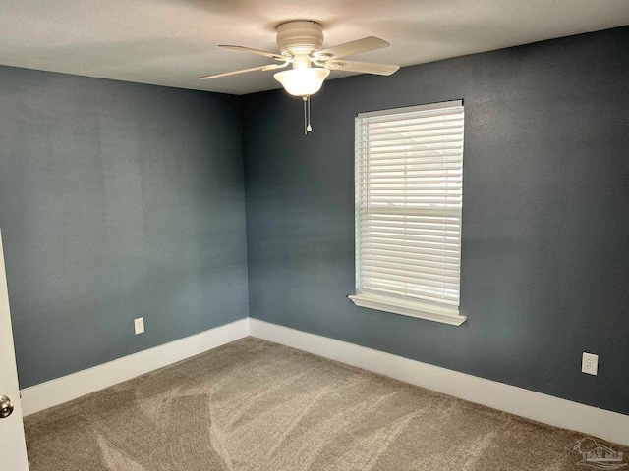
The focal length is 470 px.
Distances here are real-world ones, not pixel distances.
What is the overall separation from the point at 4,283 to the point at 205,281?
2.88 metres

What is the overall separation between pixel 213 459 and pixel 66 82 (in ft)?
8.41

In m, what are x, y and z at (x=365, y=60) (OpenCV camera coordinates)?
(0.32, -1.11, 2.97)

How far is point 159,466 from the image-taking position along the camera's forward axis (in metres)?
2.50

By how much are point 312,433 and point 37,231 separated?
2167 mm

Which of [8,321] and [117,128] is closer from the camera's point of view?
[8,321]

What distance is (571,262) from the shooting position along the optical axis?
268 cm

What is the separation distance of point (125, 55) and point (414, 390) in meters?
2.84

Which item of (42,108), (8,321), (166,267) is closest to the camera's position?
(8,321)

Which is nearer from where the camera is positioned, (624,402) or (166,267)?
(624,402)

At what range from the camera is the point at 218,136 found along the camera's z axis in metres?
4.12

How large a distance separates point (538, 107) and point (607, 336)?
1341 millimetres

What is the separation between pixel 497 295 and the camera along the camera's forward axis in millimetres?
2973

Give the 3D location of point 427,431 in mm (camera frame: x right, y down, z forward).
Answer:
(666, 1161, 2787)

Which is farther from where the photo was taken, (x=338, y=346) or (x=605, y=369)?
(x=338, y=346)

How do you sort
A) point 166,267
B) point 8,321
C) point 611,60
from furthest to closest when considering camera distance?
point 166,267 → point 611,60 → point 8,321

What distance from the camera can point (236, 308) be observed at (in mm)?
4398

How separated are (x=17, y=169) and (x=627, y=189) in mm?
3536

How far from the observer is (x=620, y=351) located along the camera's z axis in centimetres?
257

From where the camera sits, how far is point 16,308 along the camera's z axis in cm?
300

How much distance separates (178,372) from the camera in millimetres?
3697

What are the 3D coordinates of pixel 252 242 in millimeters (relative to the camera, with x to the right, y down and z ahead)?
(-581, 69, 4379)

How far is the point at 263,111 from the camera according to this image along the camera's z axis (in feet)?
13.5
